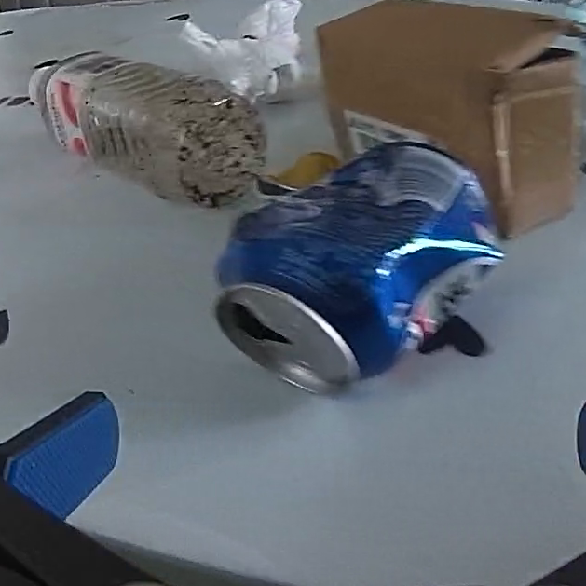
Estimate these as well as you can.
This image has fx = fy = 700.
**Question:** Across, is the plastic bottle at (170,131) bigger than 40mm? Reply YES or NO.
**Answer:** YES

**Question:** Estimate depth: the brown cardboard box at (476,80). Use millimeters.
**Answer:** 287mm

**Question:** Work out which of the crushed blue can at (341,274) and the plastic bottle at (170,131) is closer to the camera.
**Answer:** the crushed blue can

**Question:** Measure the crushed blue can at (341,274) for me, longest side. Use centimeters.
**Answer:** 10.7cm

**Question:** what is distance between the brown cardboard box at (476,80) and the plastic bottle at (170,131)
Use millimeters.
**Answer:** 146mm

